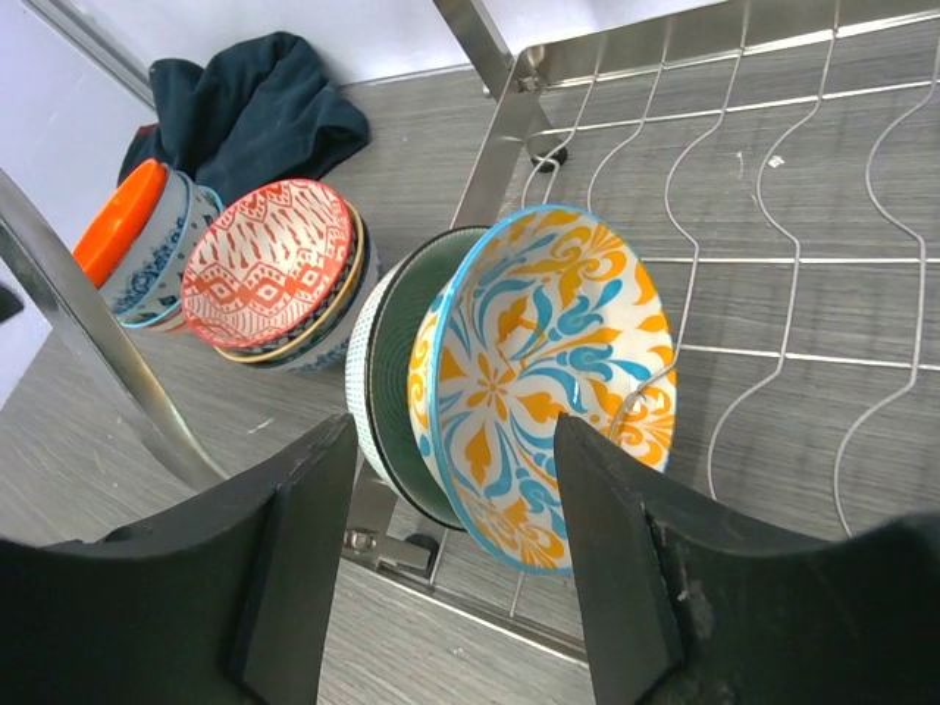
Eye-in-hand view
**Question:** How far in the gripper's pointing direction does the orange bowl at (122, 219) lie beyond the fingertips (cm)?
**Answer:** 22.2

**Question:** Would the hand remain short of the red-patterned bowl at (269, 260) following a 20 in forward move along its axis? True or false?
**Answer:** false

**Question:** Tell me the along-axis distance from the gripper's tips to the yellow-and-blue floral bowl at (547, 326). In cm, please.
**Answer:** 7.2

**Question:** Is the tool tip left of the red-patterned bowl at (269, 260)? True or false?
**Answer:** false

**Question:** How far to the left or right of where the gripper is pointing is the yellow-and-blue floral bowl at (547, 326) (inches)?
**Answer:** 1.4 right

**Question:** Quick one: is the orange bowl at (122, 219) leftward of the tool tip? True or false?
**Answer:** true

